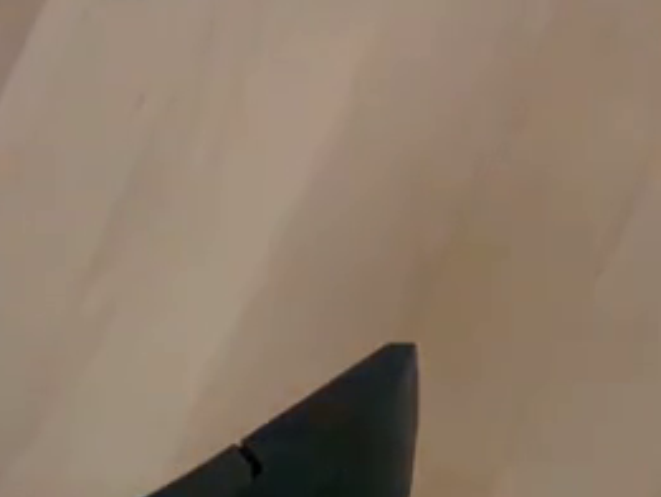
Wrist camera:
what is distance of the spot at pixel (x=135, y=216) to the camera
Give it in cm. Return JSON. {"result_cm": 26.8}
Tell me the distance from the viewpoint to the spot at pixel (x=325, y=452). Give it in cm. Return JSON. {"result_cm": 7.4}
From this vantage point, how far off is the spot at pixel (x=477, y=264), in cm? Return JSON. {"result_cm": 25.7}
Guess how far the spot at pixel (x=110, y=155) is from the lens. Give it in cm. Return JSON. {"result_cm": 26.7}
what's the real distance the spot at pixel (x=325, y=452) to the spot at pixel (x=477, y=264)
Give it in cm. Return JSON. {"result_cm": 18.9}
